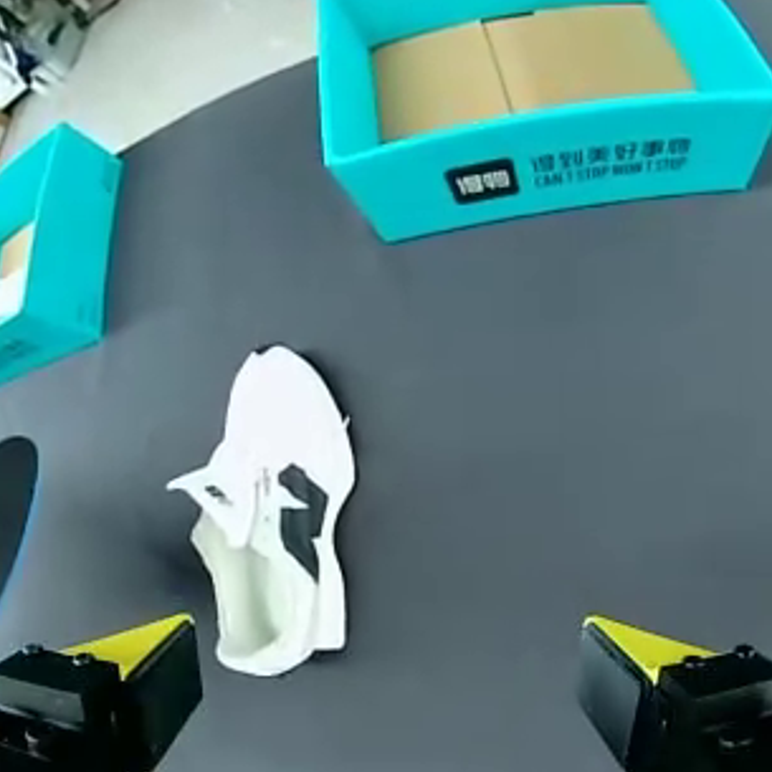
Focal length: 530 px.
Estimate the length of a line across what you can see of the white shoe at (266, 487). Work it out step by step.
Actual size ≈ 25.3 cm
Edge pixels: (235, 382), (315, 652)
Size in pixels = √((315 - 235)² + (652 - 382)²) = 282 px
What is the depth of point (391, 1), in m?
0.457
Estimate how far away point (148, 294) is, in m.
0.598
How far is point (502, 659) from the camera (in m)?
0.421
